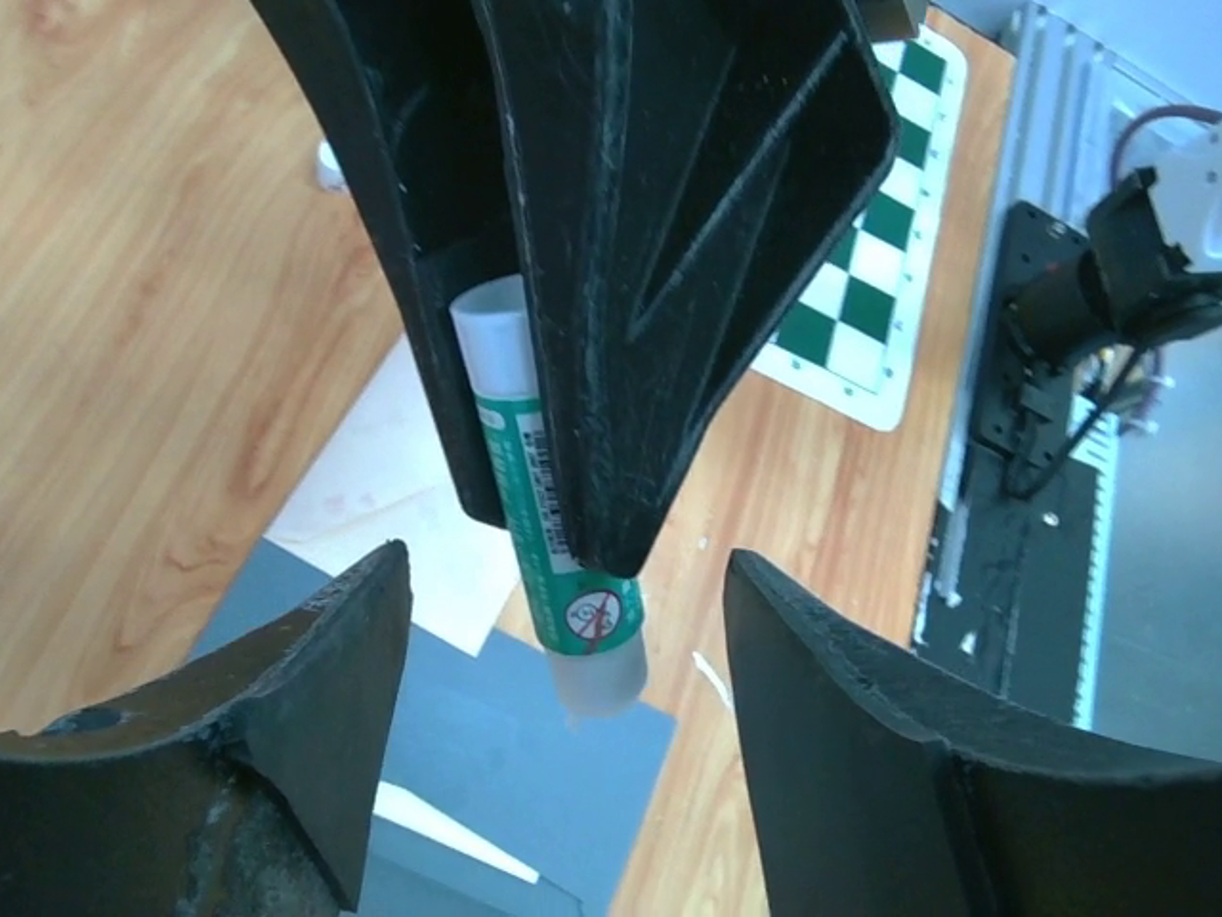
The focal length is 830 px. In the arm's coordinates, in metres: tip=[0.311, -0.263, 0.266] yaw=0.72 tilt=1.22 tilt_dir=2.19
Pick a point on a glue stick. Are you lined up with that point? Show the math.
Glue stick: at (522, 459)
Going straight down, the gripper lands at: (566, 563)
Error right in the image ≈ -0.015 m
Error up in the image ≈ 0.008 m
Image right, in the arm's axes = (cos(yaw), sin(yaw)) = (cos(0.72), sin(0.72)) = (0.752, 0.659)
Image up, in the arm's axes = (-sin(yaw), cos(yaw)) = (-0.659, 0.752)
Move = error right × image right + error up × image up = -0.015 × (0.752, 0.659) + 0.008 × (-0.659, 0.752) = (-0.017, -0.004) m
Target = tip + move = (0.311, -0.263) + (-0.017, -0.004) = (0.294, -0.267) m
Length of the move = √((-0.017)² + (-0.004)²) = 0.017 m
Lined up (within 0.02 m)? 0.017 < 0.02, so yes
